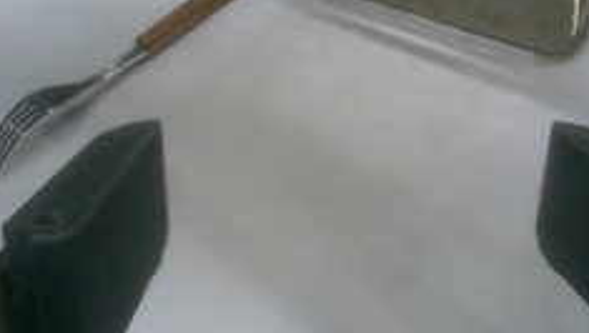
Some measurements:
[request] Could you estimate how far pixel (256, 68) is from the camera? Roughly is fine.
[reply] ~28 cm.
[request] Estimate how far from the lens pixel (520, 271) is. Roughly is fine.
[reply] ~18 cm.
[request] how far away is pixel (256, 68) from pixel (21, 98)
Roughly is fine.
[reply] ~14 cm.
